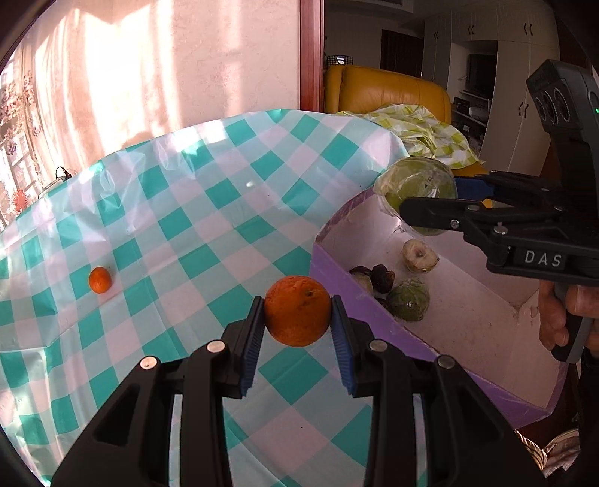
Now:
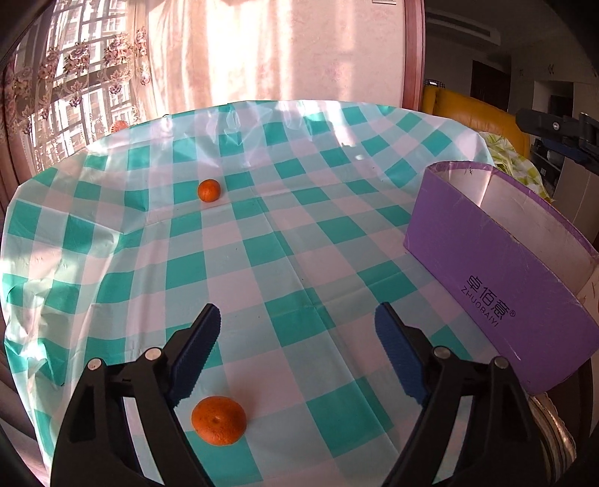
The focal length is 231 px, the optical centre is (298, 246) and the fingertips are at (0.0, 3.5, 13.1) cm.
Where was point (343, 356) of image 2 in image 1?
[262, 462]
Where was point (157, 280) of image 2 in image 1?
[90, 404]
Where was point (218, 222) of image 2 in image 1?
[116, 323]
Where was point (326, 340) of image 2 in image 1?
[243, 451]
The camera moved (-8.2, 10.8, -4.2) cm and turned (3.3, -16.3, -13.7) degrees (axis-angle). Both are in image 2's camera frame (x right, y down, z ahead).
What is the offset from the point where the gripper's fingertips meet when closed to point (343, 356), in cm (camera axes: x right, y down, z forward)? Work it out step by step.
Match in image 1: (262, 462)
Lens distortion: too large to triangulate
Depth by eye ≈ 18.8 cm
Right of the camera ≈ 4.0 cm
Down from the camera ≈ 9.9 cm
Offset = (right, down, depth) − fingertips = (4.0, 9.9, 18.8) − (0.0, 3.5, 13.1) = (4.0, 6.4, 5.7) cm
Between the fingers? no
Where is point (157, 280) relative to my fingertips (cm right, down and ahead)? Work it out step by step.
Match in image 1: (90, 404)
Lens distortion: too large to triangulate
Depth by eye ≈ 25.5 cm
Right of the camera ≈ -18.1 cm
Down from the camera ≈ 4.4 cm
Offset = (right, down, depth) − fingertips = (-18.1, 4.4, 25.5) − (0.0, 3.5, 13.1) = (-18.1, 0.9, 12.4) cm
Between the fingers? no
